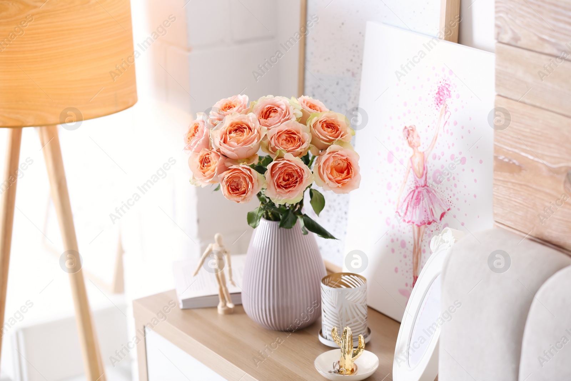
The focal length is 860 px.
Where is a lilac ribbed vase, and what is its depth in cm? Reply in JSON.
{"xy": [282, 277], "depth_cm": 153.3}
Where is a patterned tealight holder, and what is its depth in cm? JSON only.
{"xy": [344, 306], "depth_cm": 149.3}
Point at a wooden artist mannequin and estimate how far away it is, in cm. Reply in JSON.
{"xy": [219, 272], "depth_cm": 164.2}
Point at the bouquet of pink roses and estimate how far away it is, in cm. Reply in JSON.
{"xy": [285, 160], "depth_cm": 141.6}
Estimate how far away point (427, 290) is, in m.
1.40
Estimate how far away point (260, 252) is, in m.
1.54
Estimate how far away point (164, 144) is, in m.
1.88
